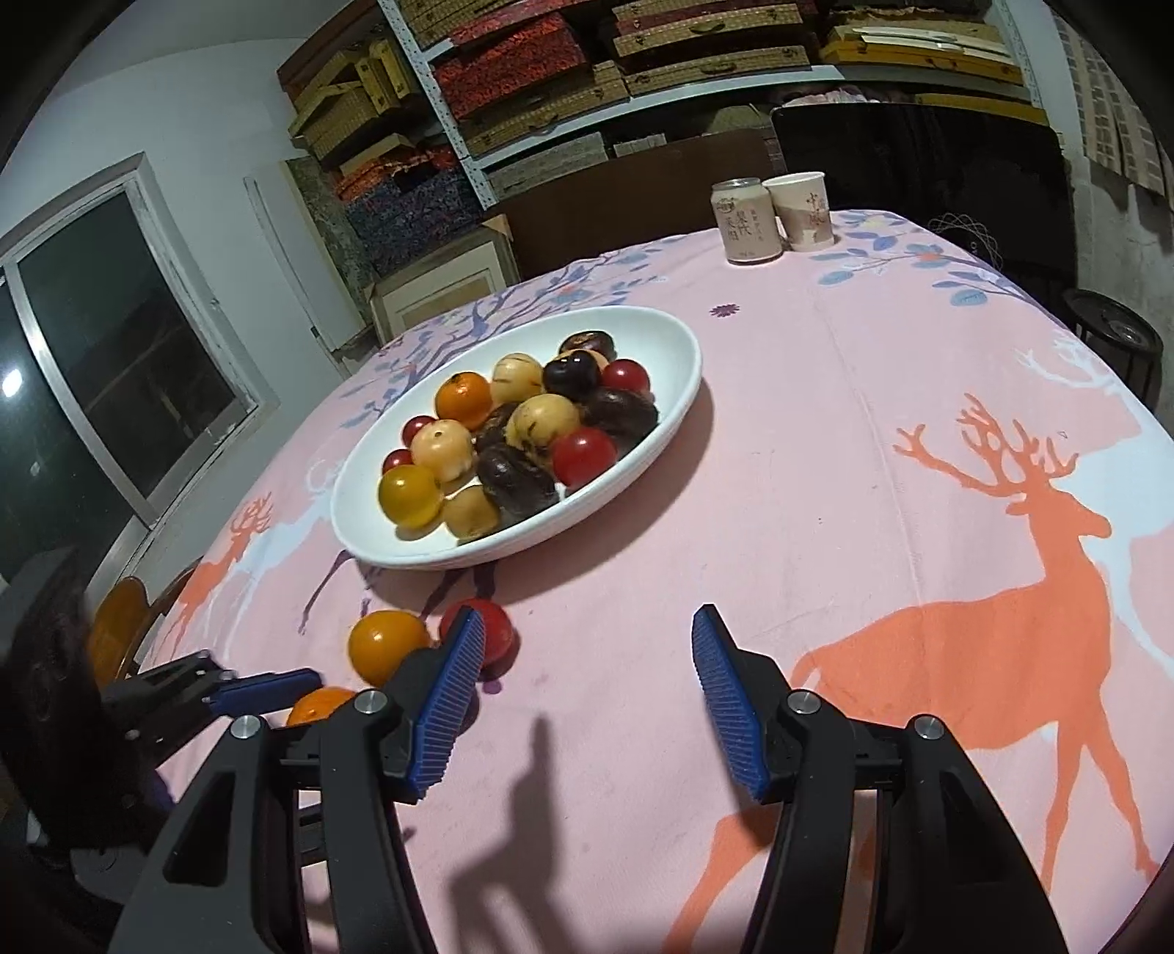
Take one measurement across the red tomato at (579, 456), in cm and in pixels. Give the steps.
Real size ≈ 3.0 cm
Edges: (554, 472), (610, 438)
Size in the image = √((610 − 554)² + (472 − 438)²) = 66 px
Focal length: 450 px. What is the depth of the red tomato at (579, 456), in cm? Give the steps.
Distance = focal length × real size / size in the image = 450 × 3.0 / 66 = 20.5 cm
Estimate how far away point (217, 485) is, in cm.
103.7
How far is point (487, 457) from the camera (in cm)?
20.6
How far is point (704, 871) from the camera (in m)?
0.094
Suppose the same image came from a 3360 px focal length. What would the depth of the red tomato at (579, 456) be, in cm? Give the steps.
Distance = focal length × real size / size in the image = 3360 × 3.0 / 66 = 152.7 cm
